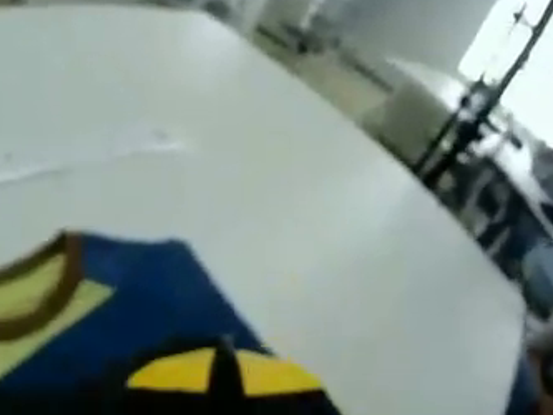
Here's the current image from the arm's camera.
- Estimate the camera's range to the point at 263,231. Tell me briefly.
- In camera coordinates, the point at 263,231 has a depth of 40.1 cm.
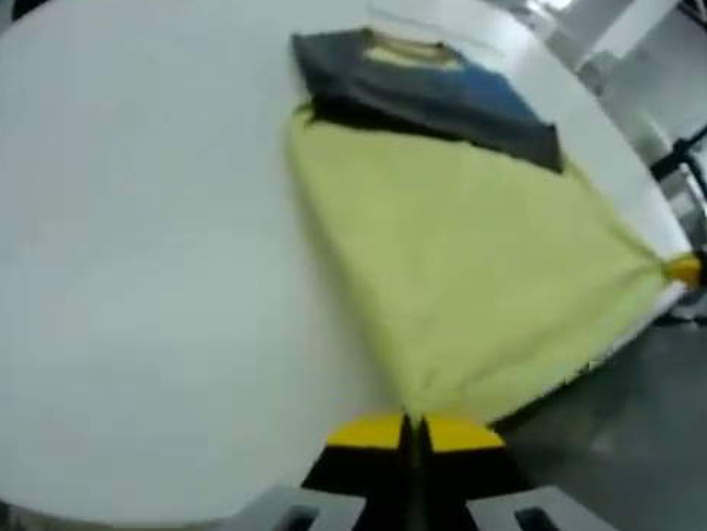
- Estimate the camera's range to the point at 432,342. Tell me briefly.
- In camera coordinates, the point at 432,342 has a depth of 15.9 cm.
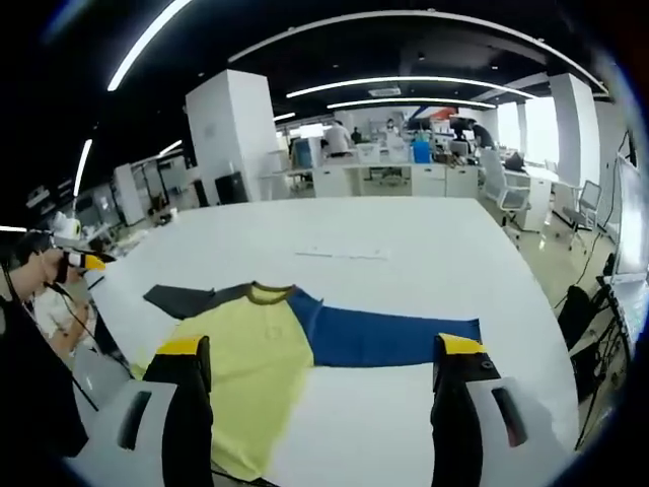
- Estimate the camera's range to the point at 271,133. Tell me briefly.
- In camera coordinates, the point at 271,133 has a depth of 319.8 cm.
